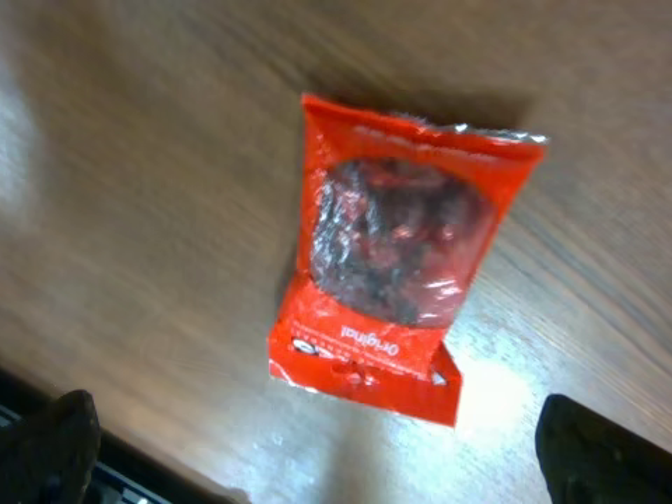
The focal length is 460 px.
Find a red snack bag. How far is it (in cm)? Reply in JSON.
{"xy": [413, 182], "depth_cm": 20.5}
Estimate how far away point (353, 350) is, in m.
0.239
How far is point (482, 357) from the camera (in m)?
0.277
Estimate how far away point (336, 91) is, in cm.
22.7
